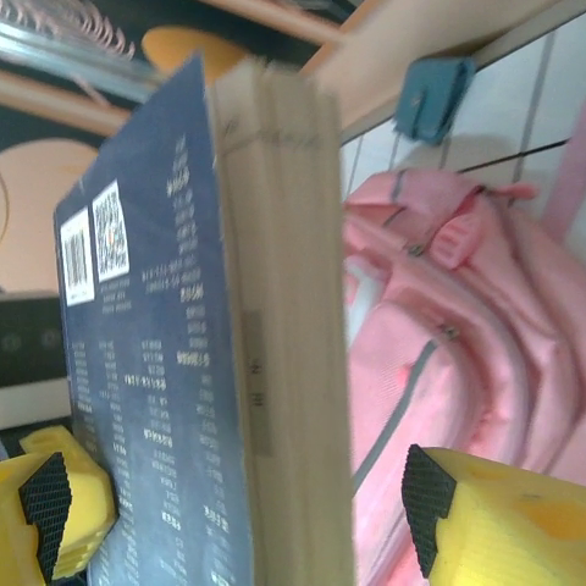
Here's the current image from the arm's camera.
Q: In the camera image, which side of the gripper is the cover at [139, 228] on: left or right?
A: left
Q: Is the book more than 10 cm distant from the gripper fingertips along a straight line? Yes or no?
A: no
